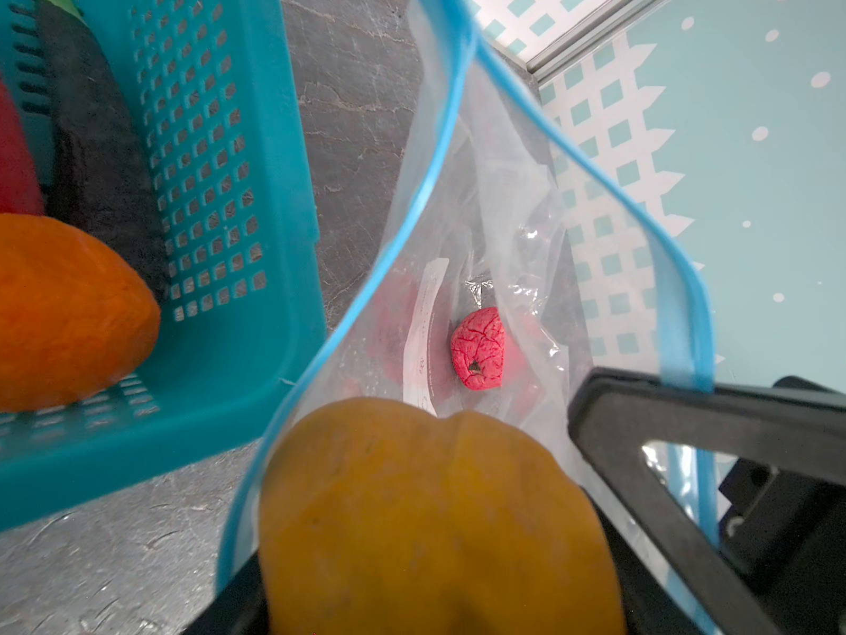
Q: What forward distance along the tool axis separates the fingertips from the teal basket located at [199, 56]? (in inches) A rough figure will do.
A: ~5 in
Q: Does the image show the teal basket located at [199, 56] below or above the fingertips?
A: above
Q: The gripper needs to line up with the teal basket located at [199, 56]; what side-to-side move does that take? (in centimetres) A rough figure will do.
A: 10 cm left
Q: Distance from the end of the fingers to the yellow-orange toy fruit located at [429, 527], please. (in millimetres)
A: ~36 mm
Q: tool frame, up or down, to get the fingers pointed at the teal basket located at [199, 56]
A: up
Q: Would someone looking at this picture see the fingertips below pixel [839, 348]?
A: yes
